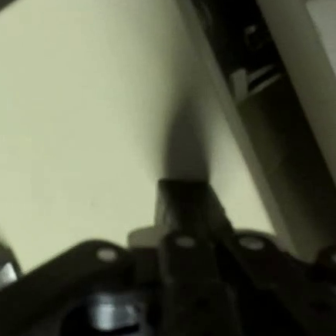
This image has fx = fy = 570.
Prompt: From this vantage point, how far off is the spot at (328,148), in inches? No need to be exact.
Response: 8 inches.

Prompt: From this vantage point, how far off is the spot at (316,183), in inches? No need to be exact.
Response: 9 inches.

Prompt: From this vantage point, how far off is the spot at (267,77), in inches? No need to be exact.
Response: 8 inches.

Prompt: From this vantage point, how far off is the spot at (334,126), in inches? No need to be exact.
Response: 8 inches.

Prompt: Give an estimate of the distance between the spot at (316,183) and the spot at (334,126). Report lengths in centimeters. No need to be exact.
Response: 2 centimeters.

